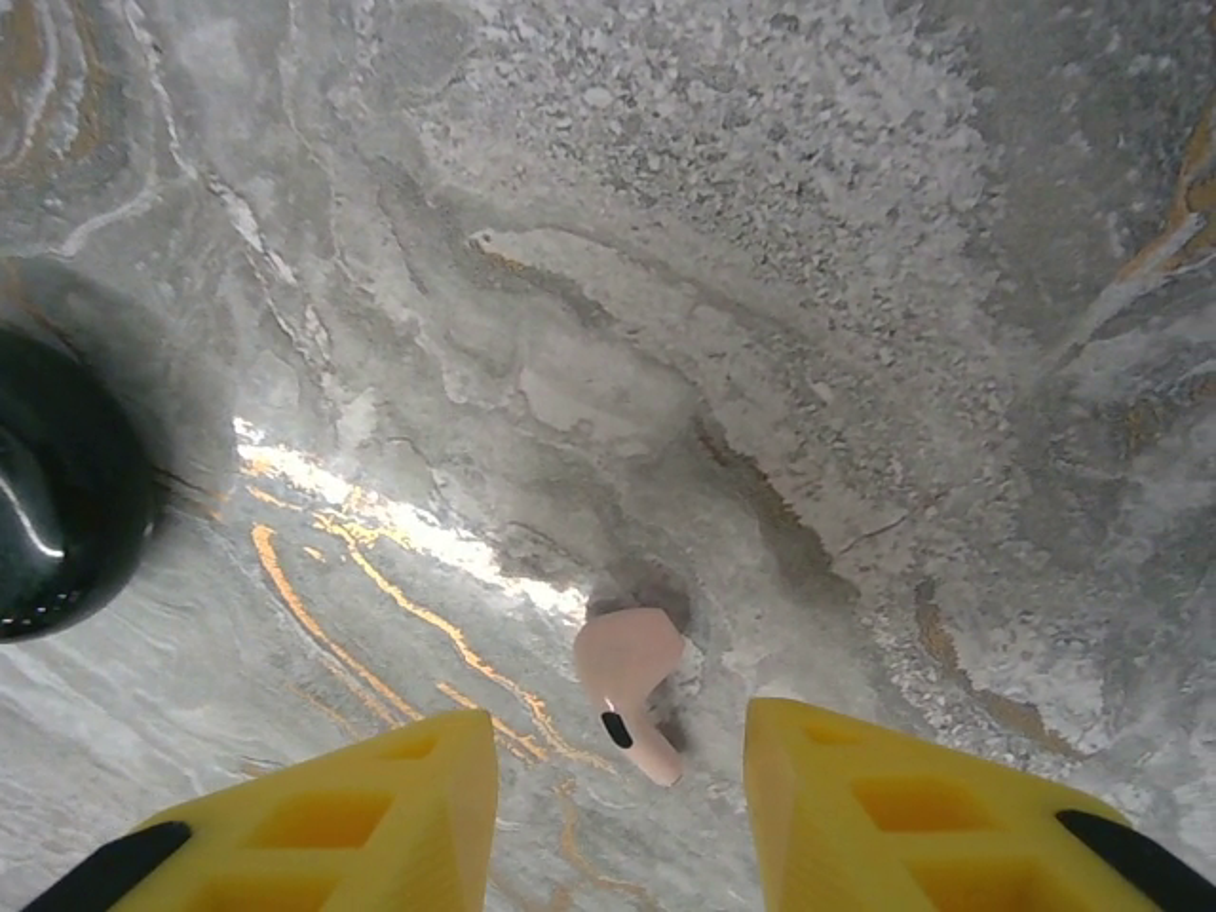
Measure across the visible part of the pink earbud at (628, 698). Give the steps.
True size ≈ 2.2 cm
Endpoints: (628, 608), (628, 755)
Size in the image = 755 - 608 = 147 px
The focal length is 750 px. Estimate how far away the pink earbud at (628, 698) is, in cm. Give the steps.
Distance = focal length * true size / size in the image = 750 * 2.2 / 147 = 11.2 cm
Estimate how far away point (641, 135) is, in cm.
9.4
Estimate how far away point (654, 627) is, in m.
0.11
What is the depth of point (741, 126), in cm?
9.2
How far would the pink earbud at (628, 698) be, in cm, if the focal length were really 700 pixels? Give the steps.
Distance = focal length * true size / size in the image = 700 * 2.2 / 147 = 10.5 cm
